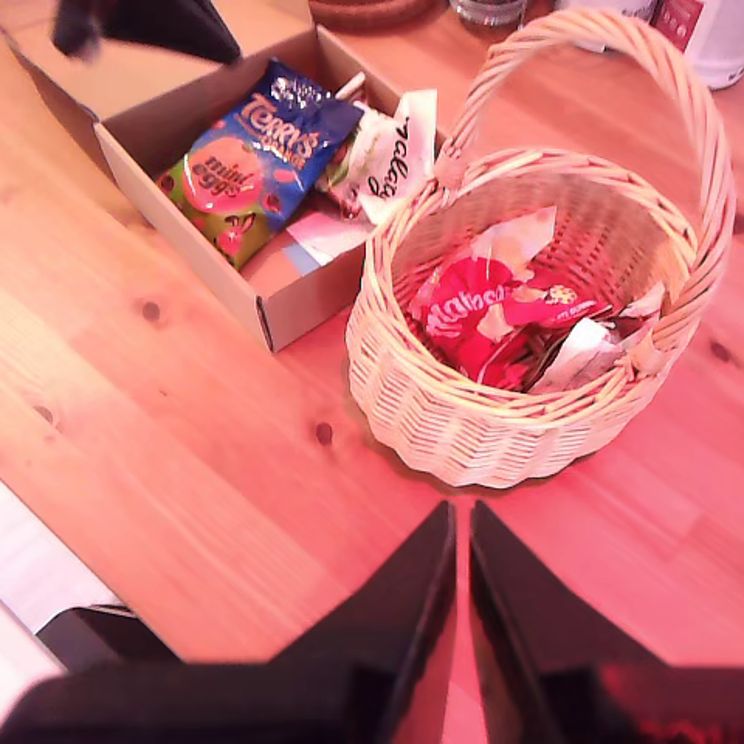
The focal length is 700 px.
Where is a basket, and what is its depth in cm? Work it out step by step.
Location: (471, 420)
Endpoints: (408, 464), (682, 60)
Apparent span = sqrt((682 - 408)^2 + (464 - 60)^2) = 488 px
Actual span ≈ 23.5 cm
Depth = focal length * actual span / apparent span = 700 * 23.5 / 488 = 33.7 cm
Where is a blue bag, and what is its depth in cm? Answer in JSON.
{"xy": [278, 126], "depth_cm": 52.8}
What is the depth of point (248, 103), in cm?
54.3
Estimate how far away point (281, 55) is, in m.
0.56
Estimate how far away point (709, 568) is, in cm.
44.3
